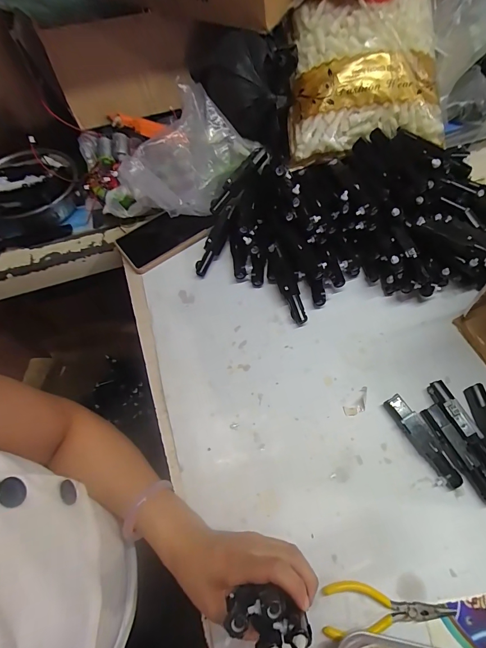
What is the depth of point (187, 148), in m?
0.438
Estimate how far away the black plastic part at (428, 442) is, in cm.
39.4
